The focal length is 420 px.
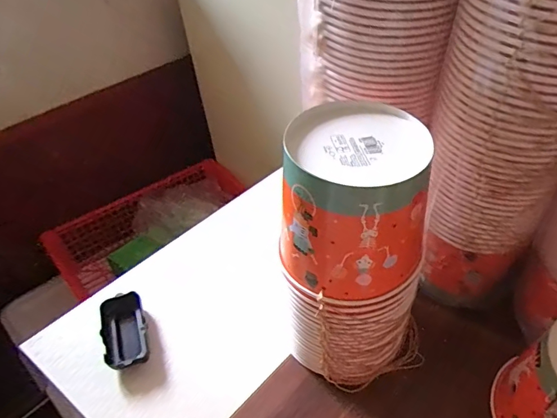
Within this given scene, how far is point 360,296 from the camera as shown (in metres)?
0.40

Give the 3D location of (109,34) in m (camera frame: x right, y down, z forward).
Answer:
(-0.386, -0.406, 1.147)

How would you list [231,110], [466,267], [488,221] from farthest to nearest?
[231,110] → [466,267] → [488,221]

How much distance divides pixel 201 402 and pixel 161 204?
0.76m

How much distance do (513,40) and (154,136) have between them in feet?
3.33

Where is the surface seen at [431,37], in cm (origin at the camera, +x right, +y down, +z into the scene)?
(16.0, -17.5, 44.0)

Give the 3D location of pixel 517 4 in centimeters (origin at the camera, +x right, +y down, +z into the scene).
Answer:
(19.5, -16.4, 33.7)

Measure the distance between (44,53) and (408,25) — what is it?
885 millimetres

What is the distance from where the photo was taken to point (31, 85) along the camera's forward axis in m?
1.08

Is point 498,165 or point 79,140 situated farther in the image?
point 79,140

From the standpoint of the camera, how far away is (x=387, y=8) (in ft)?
1.39

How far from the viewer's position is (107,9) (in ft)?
3.56

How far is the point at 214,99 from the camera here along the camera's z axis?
1318 millimetres

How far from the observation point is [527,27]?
33.9cm

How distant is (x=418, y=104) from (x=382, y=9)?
117mm

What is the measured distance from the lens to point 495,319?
56.6 cm

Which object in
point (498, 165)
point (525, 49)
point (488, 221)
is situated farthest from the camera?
point (488, 221)

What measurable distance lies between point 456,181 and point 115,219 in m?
0.96

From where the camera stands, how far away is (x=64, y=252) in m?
1.14

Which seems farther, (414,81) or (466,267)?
(466,267)

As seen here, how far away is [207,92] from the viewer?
1294 mm

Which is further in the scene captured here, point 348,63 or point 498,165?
point 348,63

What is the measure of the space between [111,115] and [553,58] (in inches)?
37.34
